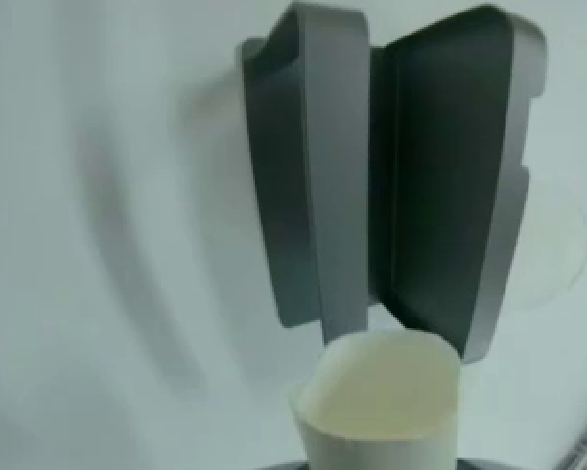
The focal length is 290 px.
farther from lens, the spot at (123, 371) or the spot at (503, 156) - The spot at (123, 371).
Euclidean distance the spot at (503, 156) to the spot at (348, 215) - 62 mm.
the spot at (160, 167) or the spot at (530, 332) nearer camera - The spot at (160, 167).
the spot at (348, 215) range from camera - 93 mm.
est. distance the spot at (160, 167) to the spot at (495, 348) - 349 mm.
